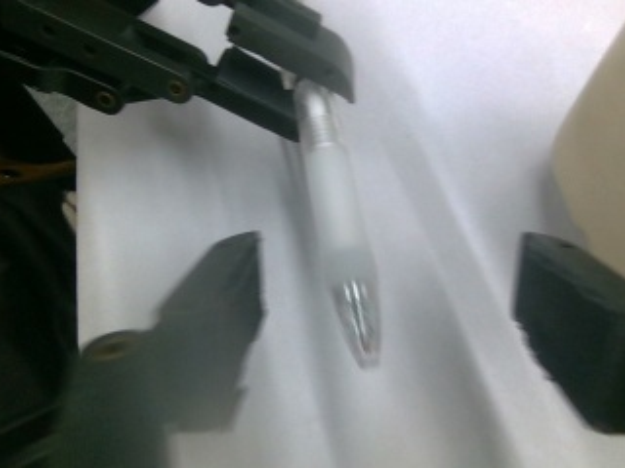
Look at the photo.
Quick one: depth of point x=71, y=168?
0.378m
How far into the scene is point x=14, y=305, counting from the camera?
0.239m
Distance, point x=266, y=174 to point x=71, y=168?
0.276m
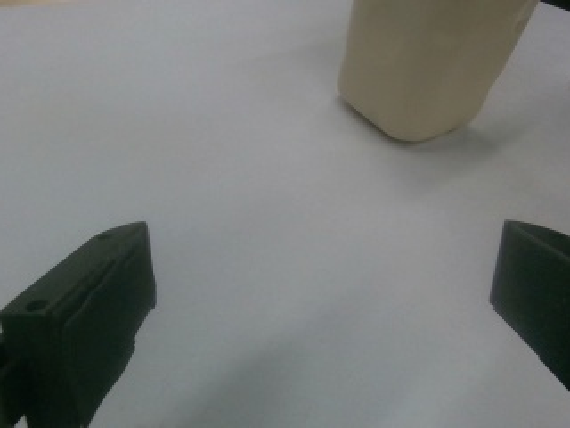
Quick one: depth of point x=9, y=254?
0.166m
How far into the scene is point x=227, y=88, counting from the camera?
0.279m
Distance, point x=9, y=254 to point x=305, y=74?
0.233m
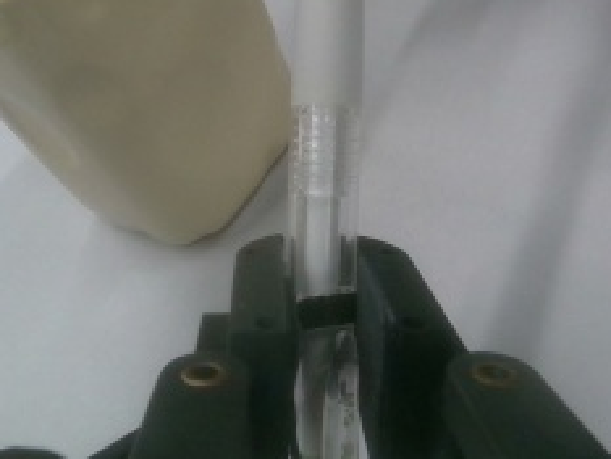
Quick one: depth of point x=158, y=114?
0.165m
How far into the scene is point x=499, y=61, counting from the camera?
0.225m
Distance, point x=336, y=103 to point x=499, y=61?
0.160m
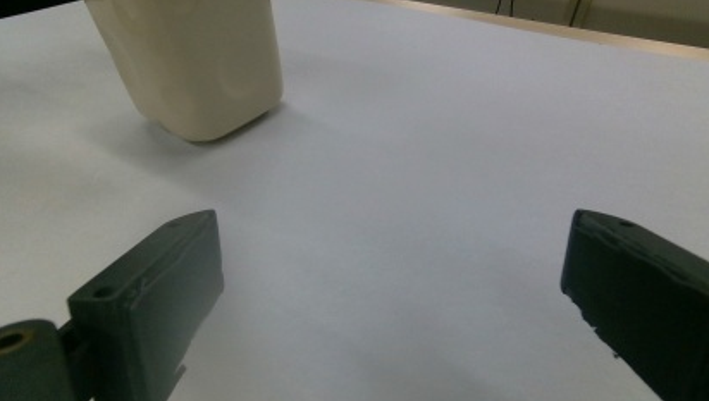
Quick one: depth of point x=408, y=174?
0.206m
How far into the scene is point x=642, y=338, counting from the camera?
0.071m
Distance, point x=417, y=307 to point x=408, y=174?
0.082m
